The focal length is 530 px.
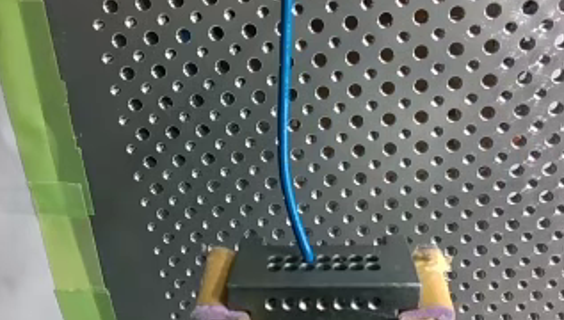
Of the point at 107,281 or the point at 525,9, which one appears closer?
the point at 525,9

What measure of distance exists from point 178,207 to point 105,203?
0.05 meters

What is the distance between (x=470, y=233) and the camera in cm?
35.0

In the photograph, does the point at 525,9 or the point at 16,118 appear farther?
the point at 16,118

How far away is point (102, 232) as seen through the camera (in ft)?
1.24

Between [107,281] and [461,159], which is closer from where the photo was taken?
[461,159]

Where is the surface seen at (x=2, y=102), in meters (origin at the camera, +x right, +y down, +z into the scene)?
(-0.174, -0.036, 0.352)

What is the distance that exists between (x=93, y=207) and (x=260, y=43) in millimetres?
163

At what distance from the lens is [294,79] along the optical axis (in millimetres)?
318

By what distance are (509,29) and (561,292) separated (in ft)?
0.64

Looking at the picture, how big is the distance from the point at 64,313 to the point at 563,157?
1.205 feet

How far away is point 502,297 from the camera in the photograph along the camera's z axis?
372 millimetres

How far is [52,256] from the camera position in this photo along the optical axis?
393 millimetres

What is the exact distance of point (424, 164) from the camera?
0.33 m

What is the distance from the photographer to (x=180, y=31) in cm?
31.6

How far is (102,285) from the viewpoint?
39.7cm

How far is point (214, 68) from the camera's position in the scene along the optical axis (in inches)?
12.62

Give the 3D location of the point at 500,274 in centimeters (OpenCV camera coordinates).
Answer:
(15.3, 8.0, 36.2)

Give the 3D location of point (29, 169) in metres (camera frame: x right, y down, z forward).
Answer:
(-0.166, 0.007, 0.367)

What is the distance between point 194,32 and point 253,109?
2.13 inches

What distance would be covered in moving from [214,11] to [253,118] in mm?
64
